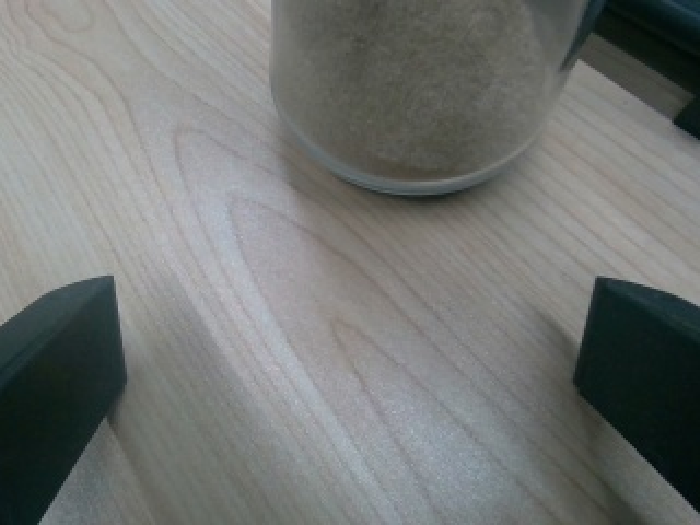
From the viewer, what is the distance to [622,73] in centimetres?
15.3

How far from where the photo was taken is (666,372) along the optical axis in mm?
72

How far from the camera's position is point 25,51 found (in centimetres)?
14.2

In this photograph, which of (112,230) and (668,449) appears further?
(112,230)

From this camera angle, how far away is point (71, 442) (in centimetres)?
6.6

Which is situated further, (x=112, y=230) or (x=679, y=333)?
(x=112, y=230)

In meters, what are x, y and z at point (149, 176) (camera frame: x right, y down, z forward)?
(-0.054, -0.023, 0.123)

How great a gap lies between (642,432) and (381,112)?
0.240 feet

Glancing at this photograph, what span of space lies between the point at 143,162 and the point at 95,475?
7.8cm

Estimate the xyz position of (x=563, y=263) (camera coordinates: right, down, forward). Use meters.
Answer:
(0.051, 0.000, 0.121)

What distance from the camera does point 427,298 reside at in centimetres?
11.3

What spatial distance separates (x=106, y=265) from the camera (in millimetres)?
110

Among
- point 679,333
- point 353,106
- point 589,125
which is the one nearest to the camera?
point 679,333

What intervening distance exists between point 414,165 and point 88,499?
0.319ft

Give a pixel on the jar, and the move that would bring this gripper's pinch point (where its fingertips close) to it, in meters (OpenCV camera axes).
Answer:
(412,88), offset (0.014, -0.041, -0.018)

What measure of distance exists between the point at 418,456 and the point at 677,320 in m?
0.051

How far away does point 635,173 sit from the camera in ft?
0.444

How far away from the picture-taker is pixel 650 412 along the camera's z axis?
0.075m
